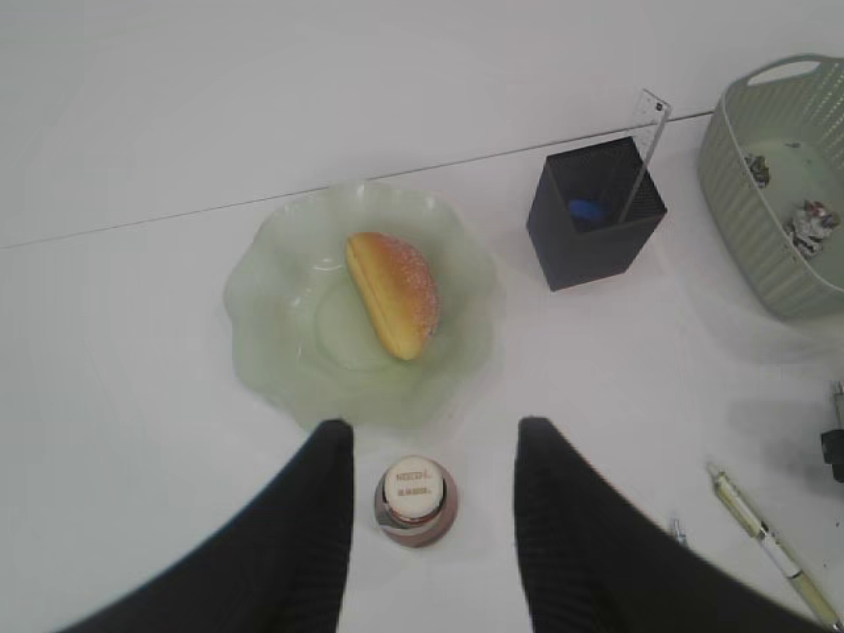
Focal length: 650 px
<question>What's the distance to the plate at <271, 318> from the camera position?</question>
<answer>0.531m</answer>
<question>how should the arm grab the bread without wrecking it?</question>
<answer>Close gently across its narrow middle with low force so it doesn't get squashed.</answer>
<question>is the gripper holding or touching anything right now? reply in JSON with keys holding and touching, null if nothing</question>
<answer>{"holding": null, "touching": null}</answer>
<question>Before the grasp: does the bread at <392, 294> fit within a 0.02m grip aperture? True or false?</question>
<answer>false</answer>
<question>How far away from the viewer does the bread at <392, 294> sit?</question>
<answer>0.505m</answer>
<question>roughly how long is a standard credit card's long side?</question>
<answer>about 8.6 cm</answer>
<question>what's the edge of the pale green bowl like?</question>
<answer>wavy, scalloped</answer>
